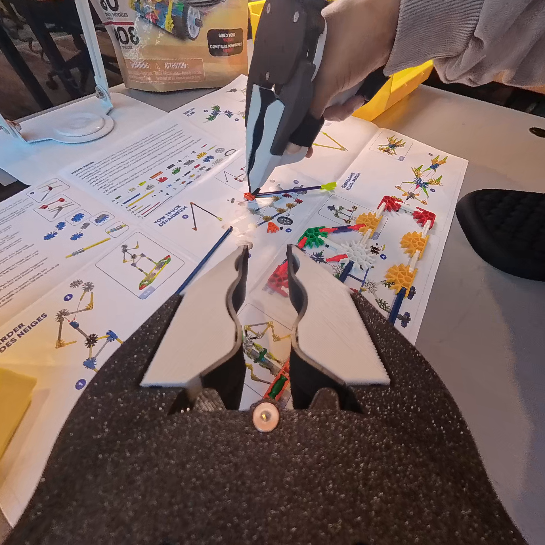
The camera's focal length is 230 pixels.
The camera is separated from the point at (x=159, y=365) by 6.7 cm.
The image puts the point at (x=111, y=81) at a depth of 185.8 cm.
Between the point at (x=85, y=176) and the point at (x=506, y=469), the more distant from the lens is the point at (x=85, y=176).
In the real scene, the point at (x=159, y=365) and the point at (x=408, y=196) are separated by 33.6 cm, point to point.
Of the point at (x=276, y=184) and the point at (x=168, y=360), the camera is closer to the point at (x=168, y=360).
